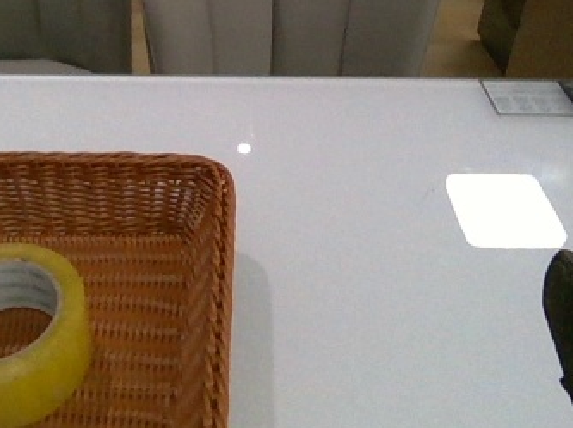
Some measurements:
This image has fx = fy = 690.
**Camera view: the tape near (11,391) left or right of the gripper?**
left

**Up or down in the image to point at the tape near (11,391)?**
down

**Give me the depth of the tape near (11,391).**
approx. 0.396 meters

